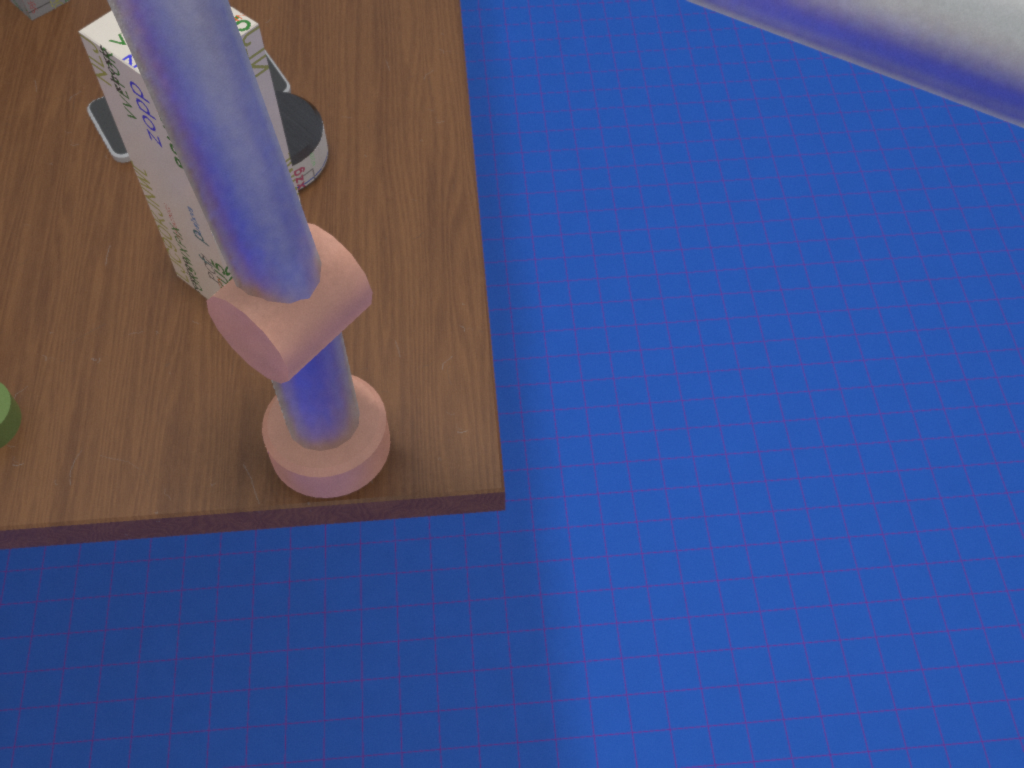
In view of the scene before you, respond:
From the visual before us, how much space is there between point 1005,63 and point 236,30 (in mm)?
304

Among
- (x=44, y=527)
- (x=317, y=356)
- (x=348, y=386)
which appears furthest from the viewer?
(x=44, y=527)

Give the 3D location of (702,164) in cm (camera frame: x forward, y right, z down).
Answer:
(175.7, 29.9, -34.5)

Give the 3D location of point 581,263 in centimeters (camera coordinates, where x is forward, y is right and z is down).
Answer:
(164.9, 10.3, -17.8)

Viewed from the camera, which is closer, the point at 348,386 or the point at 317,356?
the point at 317,356

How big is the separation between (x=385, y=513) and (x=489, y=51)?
135.3 cm

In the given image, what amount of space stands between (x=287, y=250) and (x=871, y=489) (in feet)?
3.577

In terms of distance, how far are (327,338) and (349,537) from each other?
0.859 metres

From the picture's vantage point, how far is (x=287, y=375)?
1.883ft

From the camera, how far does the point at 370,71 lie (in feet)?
2.993

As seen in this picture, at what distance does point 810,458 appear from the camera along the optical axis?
1.469 m

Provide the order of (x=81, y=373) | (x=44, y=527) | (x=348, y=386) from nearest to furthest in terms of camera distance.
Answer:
(x=348, y=386) → (x=44, y=527) → (x=81, y=373)

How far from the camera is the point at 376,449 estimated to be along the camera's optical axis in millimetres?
685

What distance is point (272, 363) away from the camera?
576mm

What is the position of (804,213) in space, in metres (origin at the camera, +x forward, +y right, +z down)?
(1.701, 0.445, -0.259)

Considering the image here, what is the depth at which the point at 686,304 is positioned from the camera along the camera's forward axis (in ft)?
5.273

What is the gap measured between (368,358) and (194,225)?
0.468 feet

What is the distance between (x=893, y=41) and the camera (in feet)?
0.970

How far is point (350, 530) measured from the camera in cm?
141.4

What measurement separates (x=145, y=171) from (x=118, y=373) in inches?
5.60

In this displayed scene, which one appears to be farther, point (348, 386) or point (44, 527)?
point (44, 527)

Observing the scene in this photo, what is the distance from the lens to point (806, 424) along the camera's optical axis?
1.497 m
